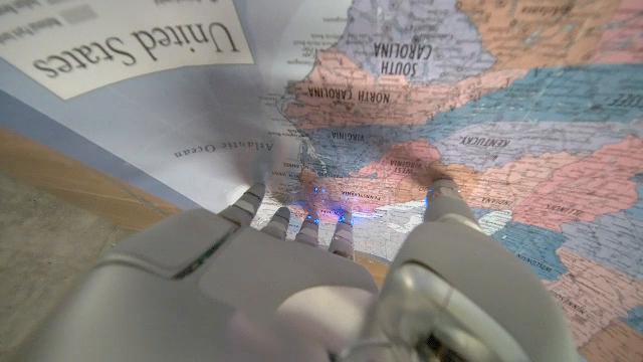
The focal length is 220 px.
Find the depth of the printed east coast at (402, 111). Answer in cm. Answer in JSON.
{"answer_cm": 8.7}
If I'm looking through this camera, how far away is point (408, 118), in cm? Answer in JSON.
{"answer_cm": 8.9}
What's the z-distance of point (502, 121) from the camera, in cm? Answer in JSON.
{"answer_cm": 8.2}
